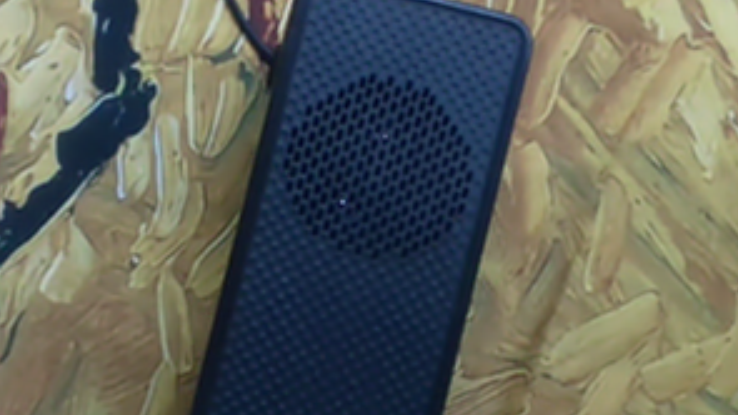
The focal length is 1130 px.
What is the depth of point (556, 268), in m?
0.327
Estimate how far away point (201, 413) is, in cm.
26.4
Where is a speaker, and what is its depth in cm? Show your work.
Position in the image: (399, 63)
Opposite edges: (225, 282), (459, 339)
Size in pixels = √((459 - 225)² + (339 - 282)²) = 241 px
True size ≈ 5.7 cm
Distance = focal length × true size / size in pixels = 1130 × 5.7 / 241 = 26.7 cm
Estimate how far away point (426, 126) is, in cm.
26.8
